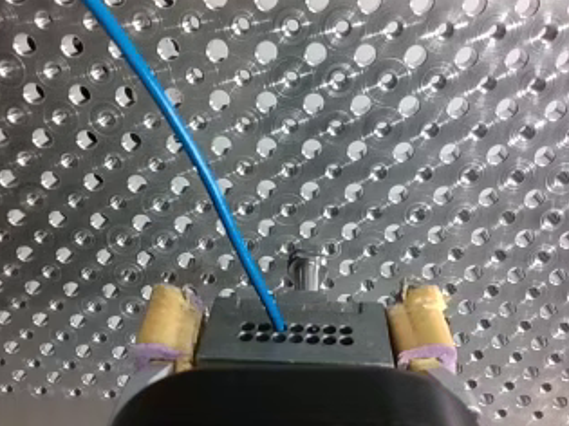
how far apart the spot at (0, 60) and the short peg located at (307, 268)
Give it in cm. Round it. 16 cm
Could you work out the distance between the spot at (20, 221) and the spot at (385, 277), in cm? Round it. 18 cm
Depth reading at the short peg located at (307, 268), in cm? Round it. 26 cm
